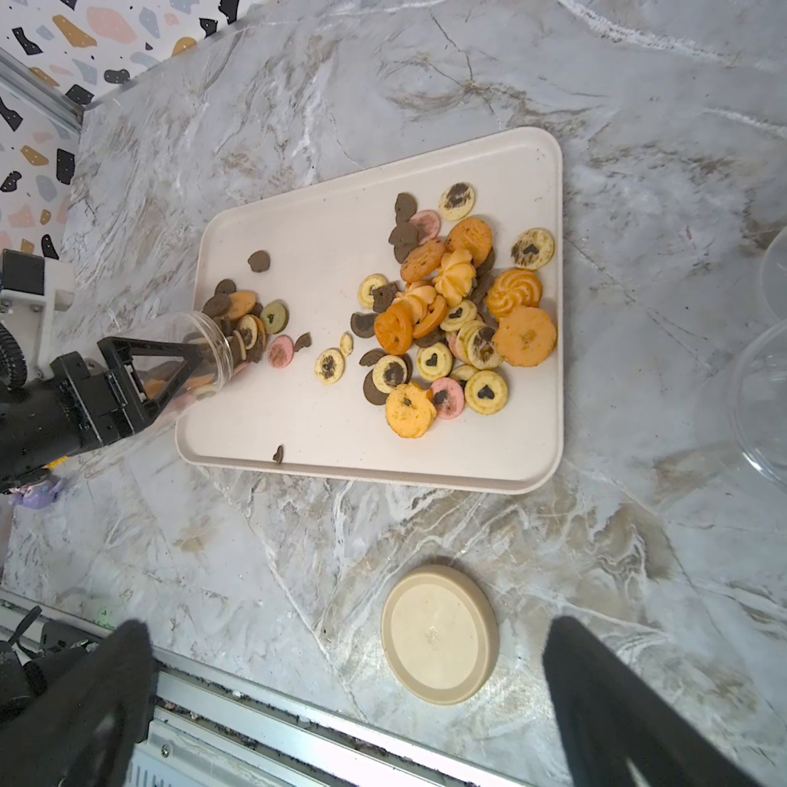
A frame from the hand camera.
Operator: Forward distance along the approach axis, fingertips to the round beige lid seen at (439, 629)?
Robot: The round beige lid seen at (439, 629): 0.143 m.
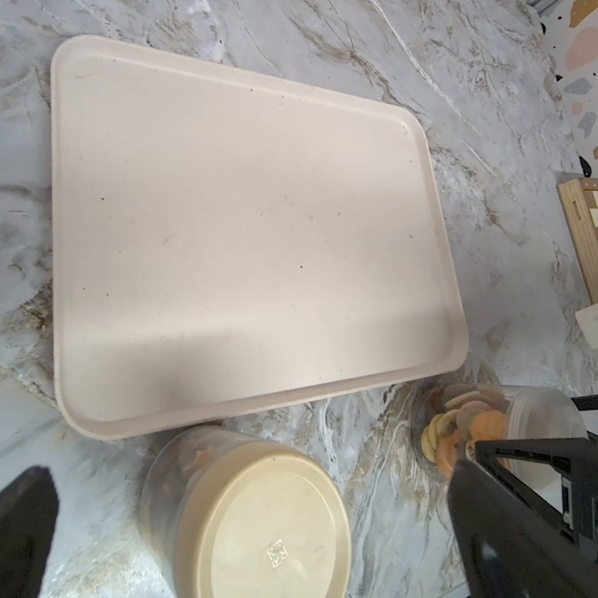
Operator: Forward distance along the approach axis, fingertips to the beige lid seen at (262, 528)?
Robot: The beige lid seen at (262, 528): 0.041 m.
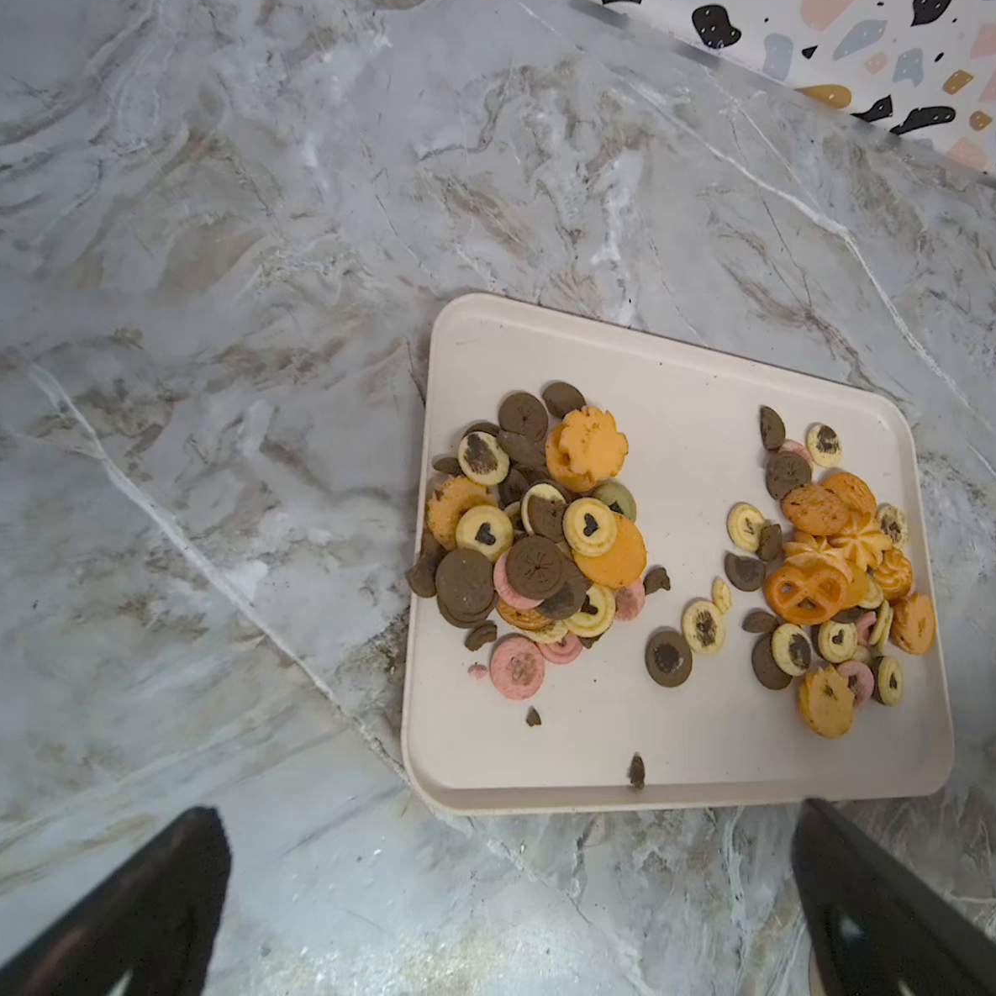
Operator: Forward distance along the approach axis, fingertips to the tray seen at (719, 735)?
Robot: The tray seen at (719, 735): 0.186 m.
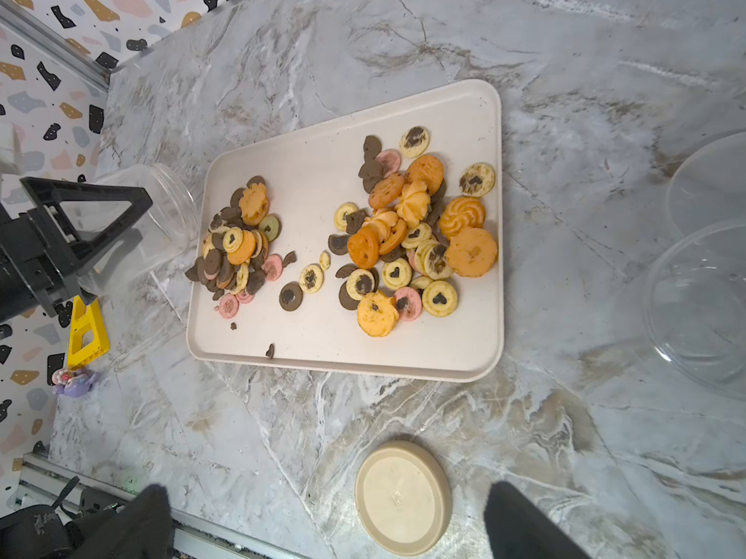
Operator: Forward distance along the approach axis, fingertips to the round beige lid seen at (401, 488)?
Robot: The round beige lid seen at (401, 488): 0.141 m.
